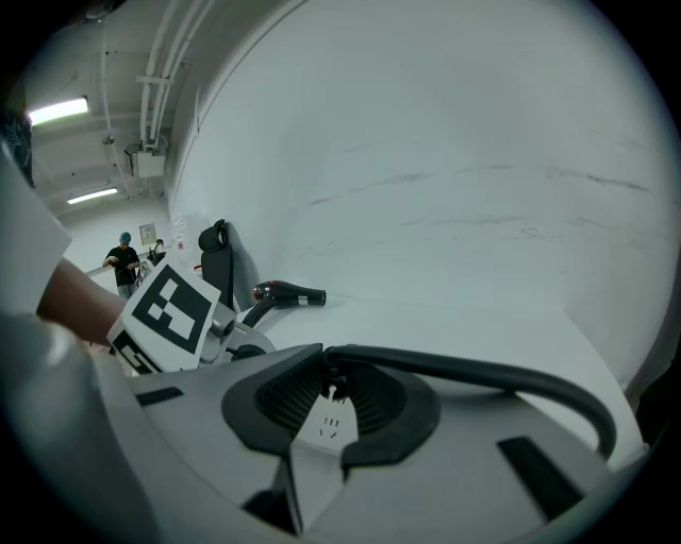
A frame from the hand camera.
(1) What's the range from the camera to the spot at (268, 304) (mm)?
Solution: The spot at (268, 304) sits about 437 millimeters away.
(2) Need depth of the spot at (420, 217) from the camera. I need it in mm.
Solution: The camera is 331 millimeters from the spot at (420, 217).
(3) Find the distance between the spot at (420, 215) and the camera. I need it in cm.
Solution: Maybe 32.9 centimeters.
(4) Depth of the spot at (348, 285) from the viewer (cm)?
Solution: About 48.7 centimeters.
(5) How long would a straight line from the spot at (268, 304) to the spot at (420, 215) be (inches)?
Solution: About 18.1 inches.
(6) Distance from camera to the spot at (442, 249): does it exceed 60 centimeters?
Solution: Nope.
